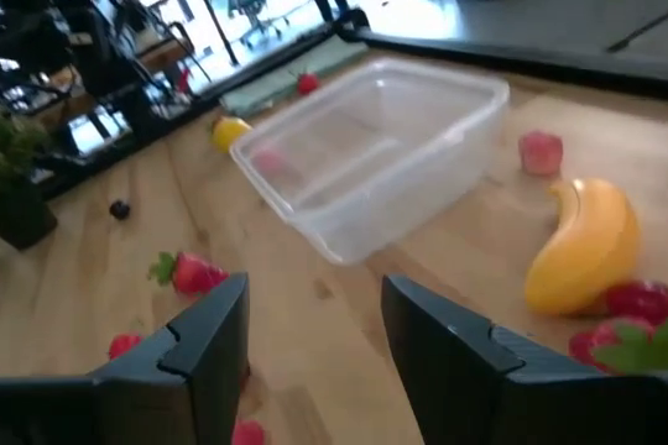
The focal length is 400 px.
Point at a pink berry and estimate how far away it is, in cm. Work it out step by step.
Location: (541, 147)
Edge pixels: (540, 131), (540, 174)
Apparent size = 174 - 131 = 43 px
Real size ≈ 3.0 cm
Distance from the camera = focal length · real size / apparent size = 400 · 3.0 / 43 = 27.9 cm
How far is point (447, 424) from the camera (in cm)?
7.5
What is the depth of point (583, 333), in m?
0.176
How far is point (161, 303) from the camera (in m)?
0.340
